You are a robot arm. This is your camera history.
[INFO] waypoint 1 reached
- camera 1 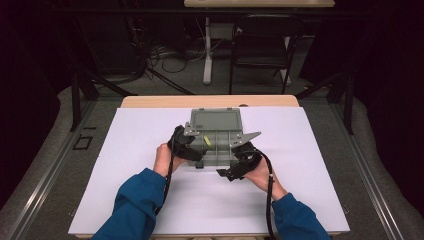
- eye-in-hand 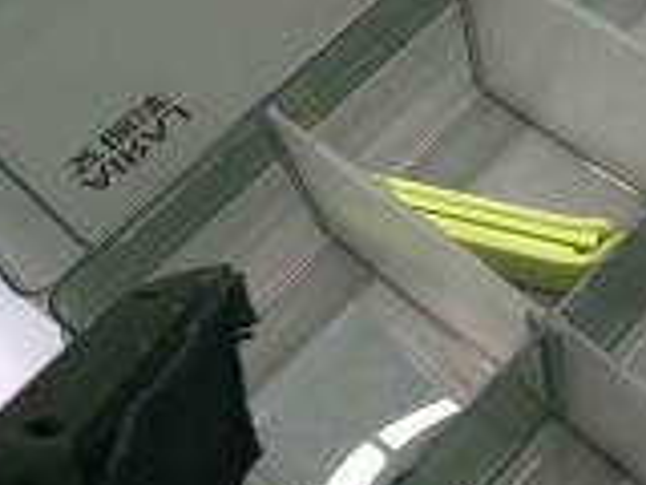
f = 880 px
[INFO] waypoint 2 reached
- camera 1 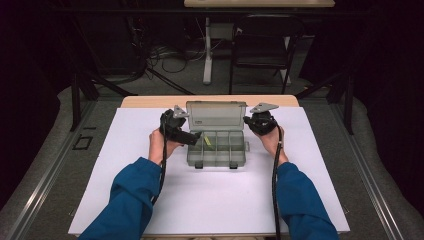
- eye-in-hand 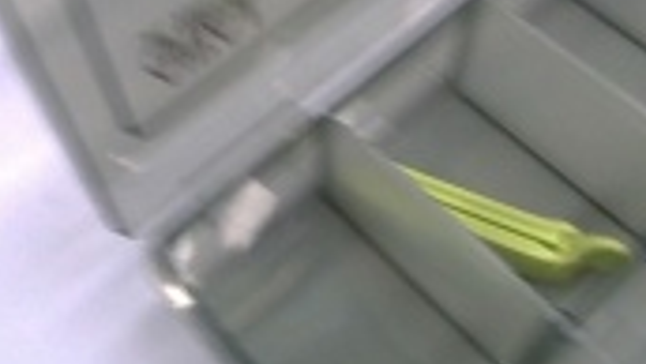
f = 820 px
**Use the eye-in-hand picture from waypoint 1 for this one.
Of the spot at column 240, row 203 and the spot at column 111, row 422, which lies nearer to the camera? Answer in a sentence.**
Comparing how far the spot at column 240, row 203 and the spot at column 111, row 422 are from the camera, the nearer is the spot at column 111, row 422.

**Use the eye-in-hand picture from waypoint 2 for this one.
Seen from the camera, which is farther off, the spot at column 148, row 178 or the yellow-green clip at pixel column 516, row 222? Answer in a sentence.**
Of the spot at column 148, row 178 and the yellow-green clip at pixel column 516, row 222, the more remote from the camera is the yellow-green clip at pixel column 516, row 222.

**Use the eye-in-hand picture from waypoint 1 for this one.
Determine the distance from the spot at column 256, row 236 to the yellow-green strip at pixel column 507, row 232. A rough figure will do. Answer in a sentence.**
The real-world distance between the spot at column 256, row 236 and the yellow-green strip at pixel column 507, row 232 is approximately 58 mm.

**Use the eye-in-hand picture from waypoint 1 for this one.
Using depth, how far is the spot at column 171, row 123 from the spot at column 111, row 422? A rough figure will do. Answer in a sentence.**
The distance from the spot at column 171, row 123 to the spot at column 111, row 422 is 126 mm.

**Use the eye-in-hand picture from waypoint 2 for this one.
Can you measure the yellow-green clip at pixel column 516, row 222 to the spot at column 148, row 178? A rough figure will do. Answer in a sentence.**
A string stretched from the yellow-green clip at pixel column 516, row 222 to the spot at column 148, row 178 would measure 86 mm.

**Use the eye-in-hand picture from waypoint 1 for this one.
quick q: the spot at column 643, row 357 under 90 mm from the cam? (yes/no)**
No.

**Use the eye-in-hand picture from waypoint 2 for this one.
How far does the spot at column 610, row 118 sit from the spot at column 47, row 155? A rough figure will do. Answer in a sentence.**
distance from the spot at column 47, row 155 to the spot at column 610, row 118 is roughly 143 mm

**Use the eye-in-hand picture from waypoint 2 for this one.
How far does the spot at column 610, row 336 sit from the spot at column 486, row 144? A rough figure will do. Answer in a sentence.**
The segment joining the spot at column 486, row 144 and the spot at column 610, row 336 has a length of 55 mm.

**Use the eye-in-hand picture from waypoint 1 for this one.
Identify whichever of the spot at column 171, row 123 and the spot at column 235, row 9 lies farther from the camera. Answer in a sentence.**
Of the spot at column 171, row 123 and the spot at column 235, row 9, the more remote from the camera is the spot at column 235, row 9.

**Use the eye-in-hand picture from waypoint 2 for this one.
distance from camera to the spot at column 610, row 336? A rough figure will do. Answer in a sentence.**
The camera sees the spot at column 610, row 336 at a depth of 200 mm.

